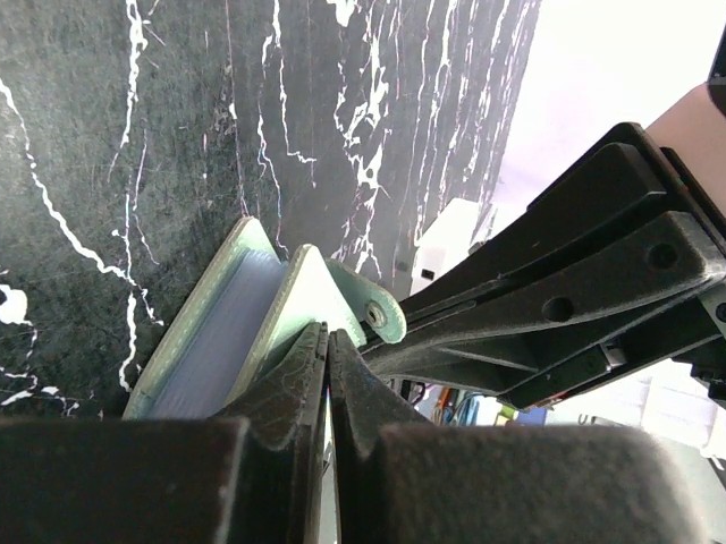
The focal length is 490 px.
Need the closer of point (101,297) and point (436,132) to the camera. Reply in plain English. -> Checking point (101,297) against point (436,132), the one with less depth is point (101,297).
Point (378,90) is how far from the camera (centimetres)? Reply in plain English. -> The camera sees point (378,90) at a depth of 20.8 cm.
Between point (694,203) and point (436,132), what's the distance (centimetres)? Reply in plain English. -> distance from point (694,203) to point (436,132) is roughly 19.1 cm
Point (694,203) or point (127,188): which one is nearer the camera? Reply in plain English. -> Looking at point (694,203) and point (127,188), the camera sits closer to point (127,188).
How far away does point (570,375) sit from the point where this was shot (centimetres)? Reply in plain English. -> The estimated depth of point (570,375) from the camera is 18.8 cm.
